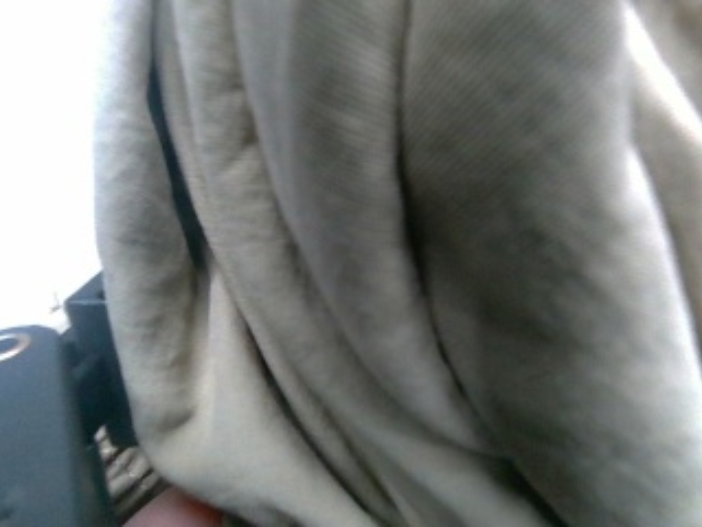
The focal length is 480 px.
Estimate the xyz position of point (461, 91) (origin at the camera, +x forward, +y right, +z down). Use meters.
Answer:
(0.047, 0.011, -0.017)

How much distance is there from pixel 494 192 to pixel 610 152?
1.3cm

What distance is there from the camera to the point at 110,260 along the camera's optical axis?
0.073 m

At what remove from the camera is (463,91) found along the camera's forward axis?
0.047 metres

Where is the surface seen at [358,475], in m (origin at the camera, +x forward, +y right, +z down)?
(0.066, 0.001, 0.029)

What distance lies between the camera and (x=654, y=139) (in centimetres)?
5.3

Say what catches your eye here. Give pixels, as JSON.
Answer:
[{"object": "cloth", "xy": [474, 273]}]

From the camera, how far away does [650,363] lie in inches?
2.00

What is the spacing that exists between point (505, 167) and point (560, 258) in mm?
11

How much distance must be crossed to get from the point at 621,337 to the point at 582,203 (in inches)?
0.62

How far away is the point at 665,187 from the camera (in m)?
0.054

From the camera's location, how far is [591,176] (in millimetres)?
48

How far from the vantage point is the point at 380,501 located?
0.065m

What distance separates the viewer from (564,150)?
0.048m
